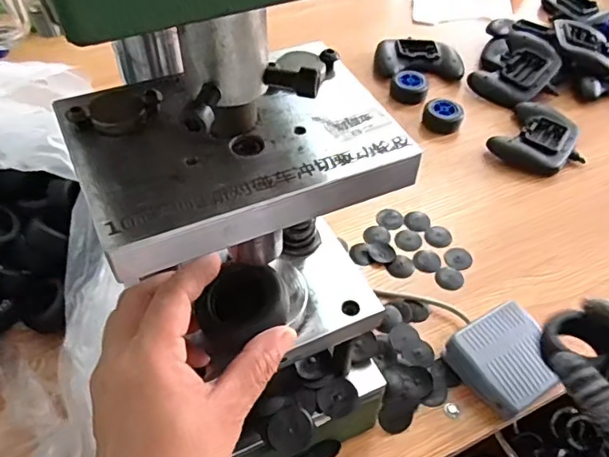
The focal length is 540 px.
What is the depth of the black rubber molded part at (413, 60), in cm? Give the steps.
Edges: (373, 60), (463, 65)
Real span ≈ 13.6 cm
Apparent span = √((463 − 373)² + (65 − 60)²) = 90 px
Distance from the camera = focal length × real span ÷ apparent span = 540 × 13.6 ÷ 90 = 81.6 cm
